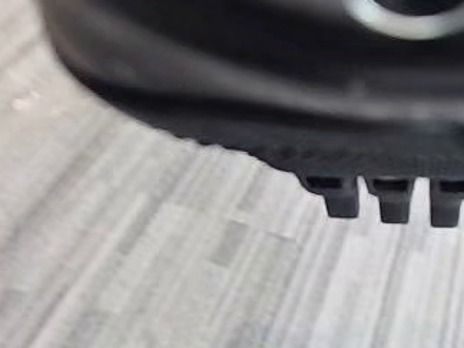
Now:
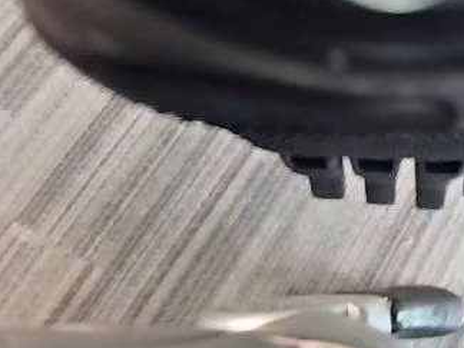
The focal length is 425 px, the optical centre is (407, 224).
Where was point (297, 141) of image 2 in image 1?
on the gripper
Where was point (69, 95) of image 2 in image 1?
out of view
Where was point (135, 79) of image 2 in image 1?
on the gripper
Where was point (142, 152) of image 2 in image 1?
out of view
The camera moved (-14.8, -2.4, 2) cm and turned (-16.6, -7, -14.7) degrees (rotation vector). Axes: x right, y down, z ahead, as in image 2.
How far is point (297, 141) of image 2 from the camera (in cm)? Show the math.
In image 1: it moves with the camera, so can't triangulate
Depth ~ 7.0 cm
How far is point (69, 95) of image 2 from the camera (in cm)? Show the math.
In image 1: out of view, so can't triangulate
Depth ~ 54.8 cm
